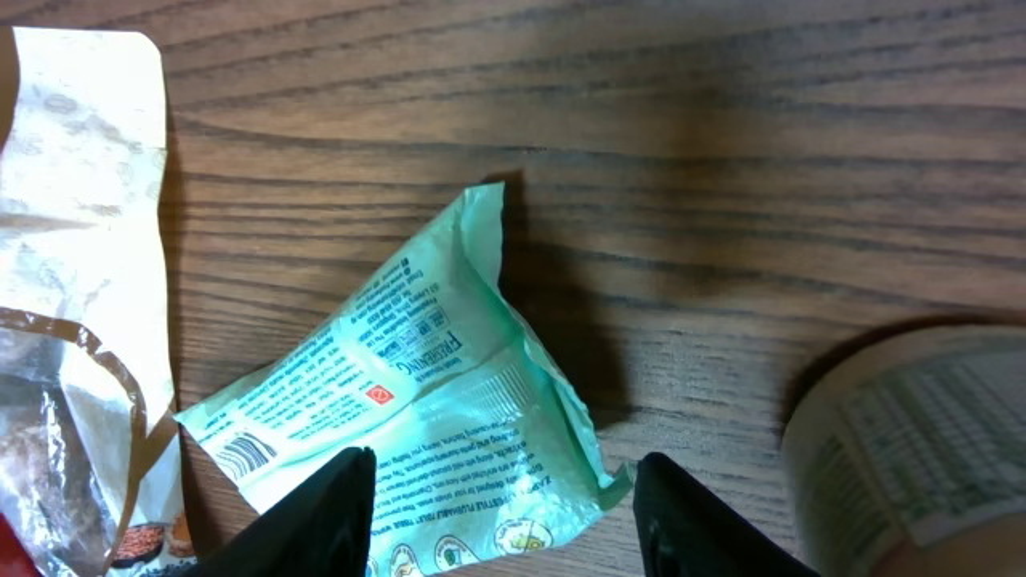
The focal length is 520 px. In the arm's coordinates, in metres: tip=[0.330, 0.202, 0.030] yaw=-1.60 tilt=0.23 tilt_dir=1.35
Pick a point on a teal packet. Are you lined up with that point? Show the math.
Teal packet: pixel (422, 379)
Where the gripper would land: (523, 431)
Offset right in the picture ≈ -0.024 m
Offset up in the picture ≈ 0.006 m
Picture right, in the arm's axes = (cos(yaw), sin(yaw)) = (cos(-1.60), sin(-1.60)) = (-0.029, -1.000)
Picture up, in the arm's axes = (-sin(yaw), cos(yaw)) = (1.000, -0.029)
Move = offset right × picture right + offset up × picture up = -0.024 × (-0.029, -1.000) + 0.006 × (1.000, -0.029) = (0.007, 0.024) m
New position = tip + move = (0.330, 0.202) + (0.007, 0.024) = (0.337, 0.226) m
Distance to move = √(0.007² + 0.024²) = 0.025 m
Lined up (within 0.02 m)? 0.025 ≥ 0.02, so no
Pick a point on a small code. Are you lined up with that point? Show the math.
Small code: pixel (247, 454)
Where the gripper would land: (523, 431)
Offset right in the picture ≈ -0.080 m
Offset up in the picture ≈ -0.030 m
Picture right, in the arm's axes = (cos(yaw), sin(yaw)) = (cos(-1.60), sin(-1.60)) = (-0.029, -1.000)
Picture up, in the arm's axes = (-sin(yaw), cos(yaw)) = (1.000, -0.029)
Move = offset right × picture right + offset up × picture up = -0.080 × (-0.029, -1.000) + (-0.030) × (1.000, -0.029) = (-0.028, 0.081) m
New position = tip + move = (0.330, 0.202) + (-0.028, 0.081) = (0.302, 0.283) m
Distance to move = √((-0.028)² + 0.081²) = 0.086 m
Lined up (within 0.02 m)? 0.086 ≥ 0.02, so no
